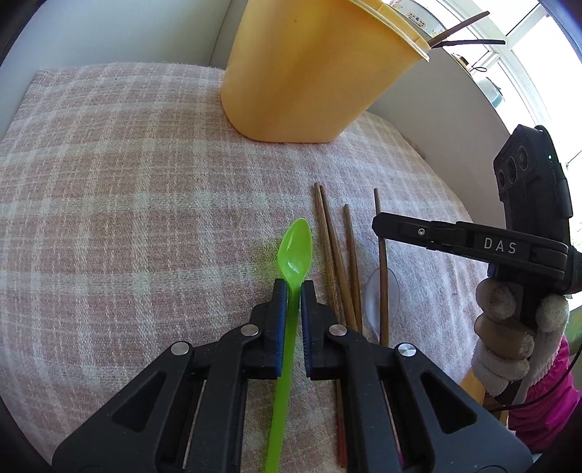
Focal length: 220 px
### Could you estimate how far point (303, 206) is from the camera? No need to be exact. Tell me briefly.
I'd say 160 mm.

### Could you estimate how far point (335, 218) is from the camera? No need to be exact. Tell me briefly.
I'd say 170 mm.

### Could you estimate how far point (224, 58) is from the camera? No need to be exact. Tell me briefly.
I'd say 368 mm.

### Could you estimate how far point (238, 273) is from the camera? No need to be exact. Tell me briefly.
I'd say 120 mm.

